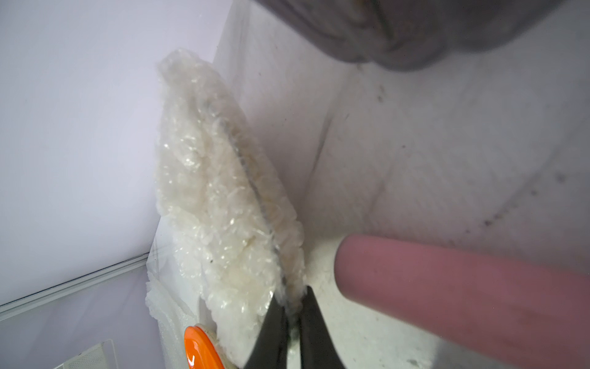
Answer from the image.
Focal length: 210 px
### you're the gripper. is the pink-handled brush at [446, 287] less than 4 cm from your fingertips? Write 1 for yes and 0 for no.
0

